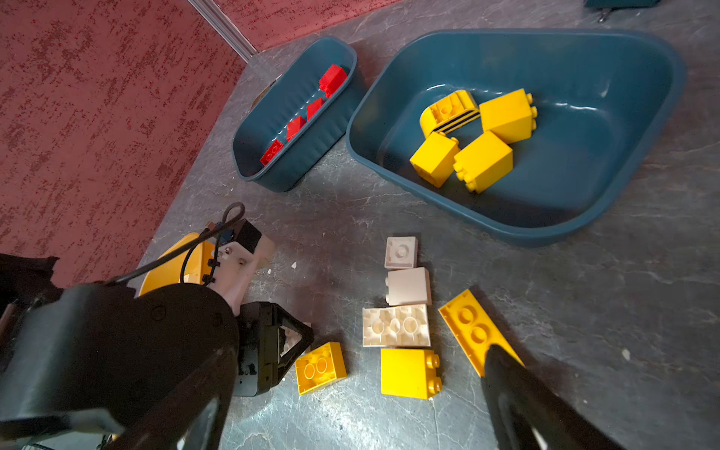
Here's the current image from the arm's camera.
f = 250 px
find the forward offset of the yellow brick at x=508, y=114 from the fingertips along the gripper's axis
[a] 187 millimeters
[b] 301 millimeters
a
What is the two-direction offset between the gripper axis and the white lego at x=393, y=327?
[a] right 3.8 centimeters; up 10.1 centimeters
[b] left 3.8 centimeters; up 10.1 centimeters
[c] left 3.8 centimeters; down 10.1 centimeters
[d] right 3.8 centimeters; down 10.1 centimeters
d
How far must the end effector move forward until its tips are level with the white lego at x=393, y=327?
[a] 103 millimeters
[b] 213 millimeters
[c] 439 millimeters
a
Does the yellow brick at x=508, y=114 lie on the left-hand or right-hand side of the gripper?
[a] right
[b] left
a
